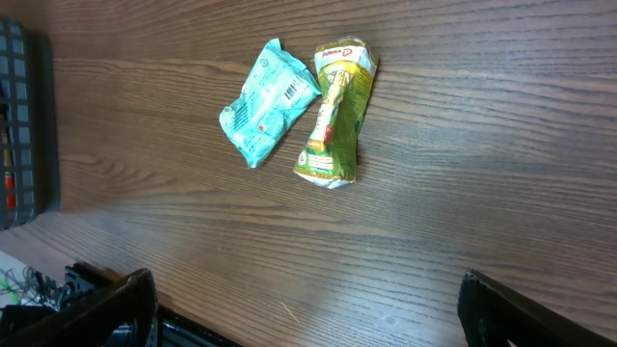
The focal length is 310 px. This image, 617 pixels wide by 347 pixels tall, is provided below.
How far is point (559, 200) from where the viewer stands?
10.14 inches

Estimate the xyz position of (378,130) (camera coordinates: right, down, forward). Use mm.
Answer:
(74, -42, 318)

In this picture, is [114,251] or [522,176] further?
[114,251]

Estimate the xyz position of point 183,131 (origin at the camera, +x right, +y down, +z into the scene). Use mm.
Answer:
(-169, -56, 433)

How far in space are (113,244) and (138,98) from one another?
250 millimetres

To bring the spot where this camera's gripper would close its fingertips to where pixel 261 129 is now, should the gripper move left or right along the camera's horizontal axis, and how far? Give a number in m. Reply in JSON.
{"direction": "left", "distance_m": 0.048}

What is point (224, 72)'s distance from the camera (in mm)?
395

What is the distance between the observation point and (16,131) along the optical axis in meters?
0.508

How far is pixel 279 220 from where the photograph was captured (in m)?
0.378

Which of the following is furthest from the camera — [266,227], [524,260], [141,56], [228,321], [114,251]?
[114,251]

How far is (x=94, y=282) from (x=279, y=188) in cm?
39.0

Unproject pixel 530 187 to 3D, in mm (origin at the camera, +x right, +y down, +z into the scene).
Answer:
(193, 13, 266)

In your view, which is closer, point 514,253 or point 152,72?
point 514,253

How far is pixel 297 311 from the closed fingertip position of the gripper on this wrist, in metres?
0.313

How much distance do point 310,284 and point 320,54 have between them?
254 millimetres

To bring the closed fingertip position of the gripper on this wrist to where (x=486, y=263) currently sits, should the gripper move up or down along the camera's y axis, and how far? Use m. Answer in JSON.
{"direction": "down", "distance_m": 0.049}

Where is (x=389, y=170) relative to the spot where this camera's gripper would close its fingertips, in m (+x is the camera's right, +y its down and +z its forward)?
(0.086, -0.037, 0.221)

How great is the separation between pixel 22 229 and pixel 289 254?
64.1 cm

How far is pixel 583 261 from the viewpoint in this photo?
0.254 m

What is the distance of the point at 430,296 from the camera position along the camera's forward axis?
1.012ft

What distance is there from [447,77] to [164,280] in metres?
0.468

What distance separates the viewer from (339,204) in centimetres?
34.3

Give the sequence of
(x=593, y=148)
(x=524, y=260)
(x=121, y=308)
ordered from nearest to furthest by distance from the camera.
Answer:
1. (x=121, y=308)
2. (x=593, y=148)
3. (x=524, y=260)

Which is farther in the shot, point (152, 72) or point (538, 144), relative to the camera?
point (152, 72)

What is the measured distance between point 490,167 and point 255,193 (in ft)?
0.836

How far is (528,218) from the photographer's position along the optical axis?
268 mm

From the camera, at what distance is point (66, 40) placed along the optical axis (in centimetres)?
53.5
